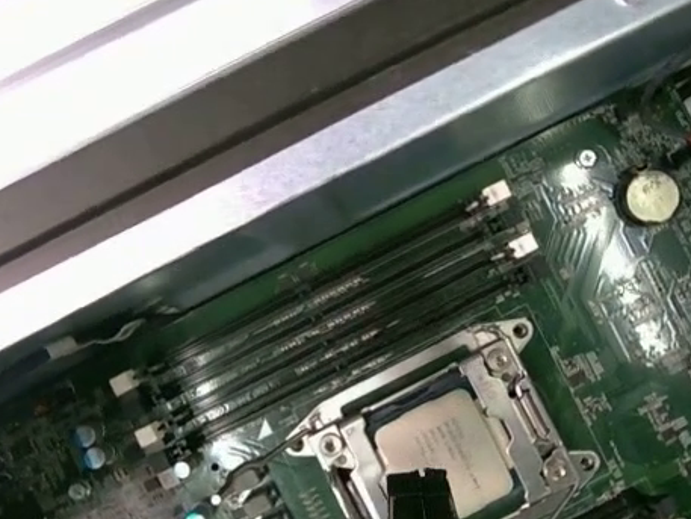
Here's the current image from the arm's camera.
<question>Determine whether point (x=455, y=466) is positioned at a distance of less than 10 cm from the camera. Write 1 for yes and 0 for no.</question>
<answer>0</answer>
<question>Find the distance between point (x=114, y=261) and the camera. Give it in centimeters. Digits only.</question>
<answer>7.9</answer>
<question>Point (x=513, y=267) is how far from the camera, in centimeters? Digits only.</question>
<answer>22.0</answer>
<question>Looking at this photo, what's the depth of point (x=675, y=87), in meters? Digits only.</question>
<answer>0.220</answer>
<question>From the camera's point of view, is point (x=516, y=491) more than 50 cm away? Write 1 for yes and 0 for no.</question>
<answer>0</answer>
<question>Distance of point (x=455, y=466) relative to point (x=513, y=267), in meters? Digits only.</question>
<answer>0.076</answer>
